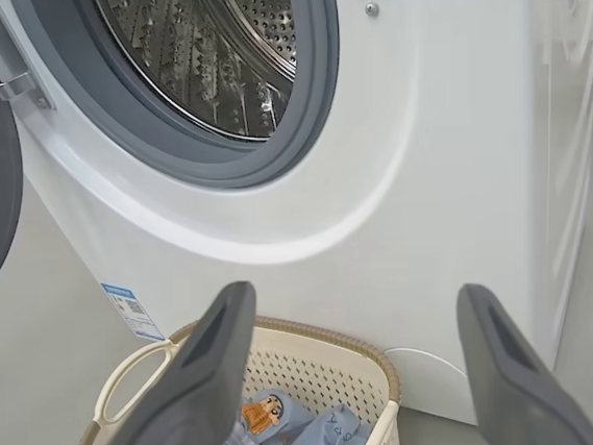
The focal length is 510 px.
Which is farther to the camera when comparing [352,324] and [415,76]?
[352,324]

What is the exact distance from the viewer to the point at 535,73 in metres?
0.297

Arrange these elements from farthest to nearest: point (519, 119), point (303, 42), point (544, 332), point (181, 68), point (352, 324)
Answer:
point (181, 68), point (352, 324), point (544, 332), point (303, 42), point (519, 119)

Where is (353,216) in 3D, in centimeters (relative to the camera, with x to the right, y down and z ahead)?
(4.8, -0.5, 43.4)

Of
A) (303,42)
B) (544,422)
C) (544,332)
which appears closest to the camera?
(544,422)

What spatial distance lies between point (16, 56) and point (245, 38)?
0.918 feet

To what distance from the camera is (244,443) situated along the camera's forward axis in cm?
53.7

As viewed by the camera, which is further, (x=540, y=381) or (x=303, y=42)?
(x=303, y=42)

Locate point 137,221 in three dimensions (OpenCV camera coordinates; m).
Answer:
(-0.180, 0.000, 0.597)

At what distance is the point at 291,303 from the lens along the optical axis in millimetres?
541

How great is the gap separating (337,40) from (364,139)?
0.240 feet

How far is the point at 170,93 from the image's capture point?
1.986ft

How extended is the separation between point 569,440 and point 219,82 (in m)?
0.621

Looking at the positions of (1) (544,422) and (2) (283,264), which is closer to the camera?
(1) (544,422)

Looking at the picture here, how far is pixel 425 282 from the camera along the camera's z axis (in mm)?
424

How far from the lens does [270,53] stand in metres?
0.716

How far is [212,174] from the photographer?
1.678ft

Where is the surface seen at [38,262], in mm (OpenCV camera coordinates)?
(-569, 89, 1173)

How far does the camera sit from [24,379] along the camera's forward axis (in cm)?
84.3

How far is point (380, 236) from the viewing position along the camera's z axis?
1.372 ft

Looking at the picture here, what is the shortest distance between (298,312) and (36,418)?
0.477 meters

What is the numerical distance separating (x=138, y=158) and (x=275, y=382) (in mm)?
303

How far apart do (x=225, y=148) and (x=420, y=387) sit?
315 mm
